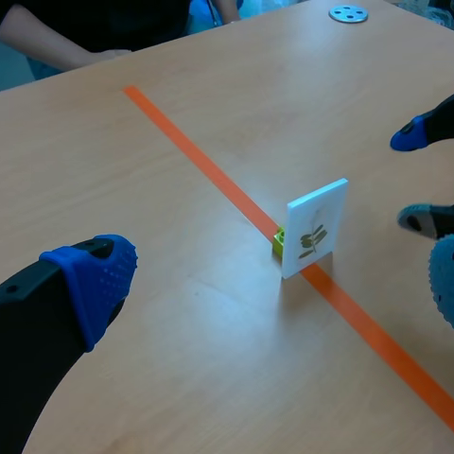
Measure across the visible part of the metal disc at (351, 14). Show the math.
Actual span ≈ 7.1 cm
Endpoints: (329, 14), (367, 14)
Span in the image = 367 - 329 = 38 px
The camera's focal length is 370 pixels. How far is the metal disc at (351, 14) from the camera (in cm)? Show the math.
Depth = focal length × actual span / span in the image = 370 × 7.1 / 38 = 69.1 cm
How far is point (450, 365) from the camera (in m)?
0.300
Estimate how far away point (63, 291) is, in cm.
8.2
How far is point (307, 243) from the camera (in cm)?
32.4
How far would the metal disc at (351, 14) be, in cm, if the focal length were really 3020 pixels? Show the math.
Depth = focal length × actual span / span in the image = 3020 × 7.1 / 38 = 564.3 cm
